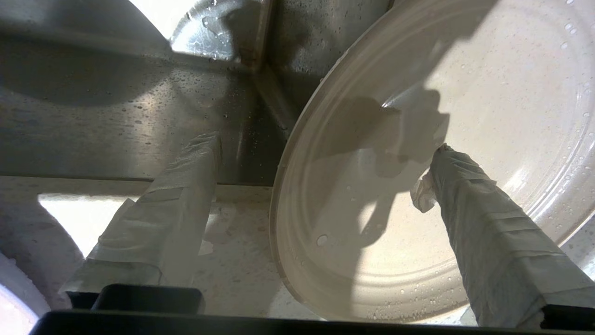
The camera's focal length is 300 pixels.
### At what distance from the camera does pixel (256, 192) appear, in centimeters? Answer in JSON.
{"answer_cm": 15.8}

